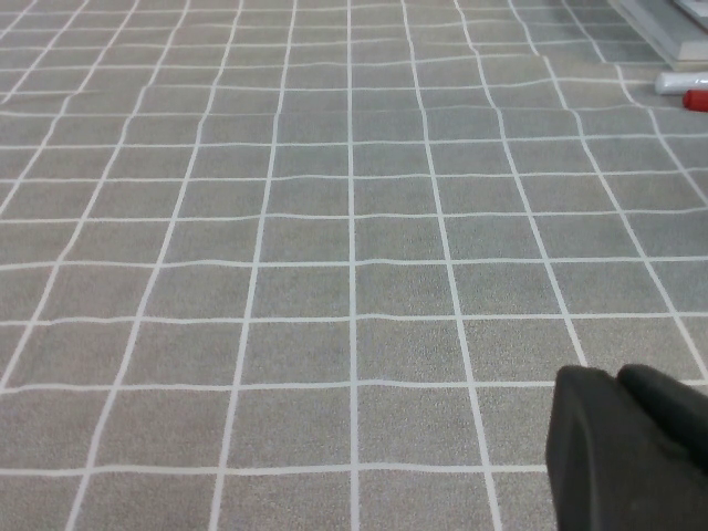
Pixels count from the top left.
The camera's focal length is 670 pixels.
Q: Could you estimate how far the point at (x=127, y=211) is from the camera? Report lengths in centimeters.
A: The depth is 38.1 centimeters.
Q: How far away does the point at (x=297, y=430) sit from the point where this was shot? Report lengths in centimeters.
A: Somewhere near 25.8 centimeters.
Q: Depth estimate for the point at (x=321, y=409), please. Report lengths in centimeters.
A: Around 26.4 centimeters.
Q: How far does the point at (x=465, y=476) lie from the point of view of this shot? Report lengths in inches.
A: Somewhere near 9.3 inches.
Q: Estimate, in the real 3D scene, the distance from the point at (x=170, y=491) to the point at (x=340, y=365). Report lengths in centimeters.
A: Around 8.1 centimeters, point to point.
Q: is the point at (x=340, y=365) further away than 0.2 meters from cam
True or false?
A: true
